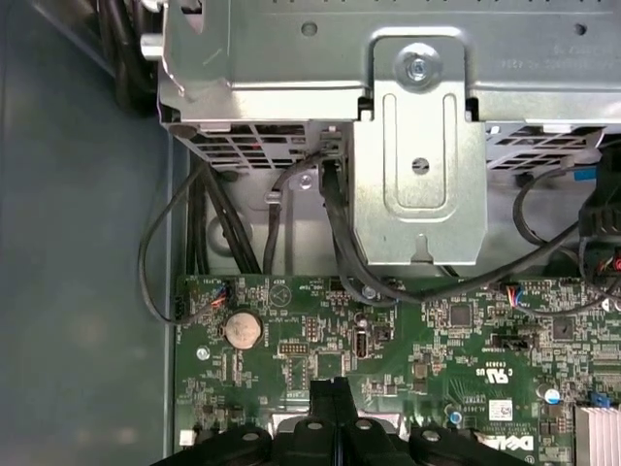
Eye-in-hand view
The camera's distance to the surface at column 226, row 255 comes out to 0.24 meters.
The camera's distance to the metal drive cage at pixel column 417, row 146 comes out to 0.14 meters.
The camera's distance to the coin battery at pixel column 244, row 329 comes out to 0.21 meters.
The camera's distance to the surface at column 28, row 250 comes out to 0.11 meters.
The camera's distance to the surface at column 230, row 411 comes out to 0.22 meters.
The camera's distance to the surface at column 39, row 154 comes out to 0.11 meters.
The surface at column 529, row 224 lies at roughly 0.23 meters from the camera.
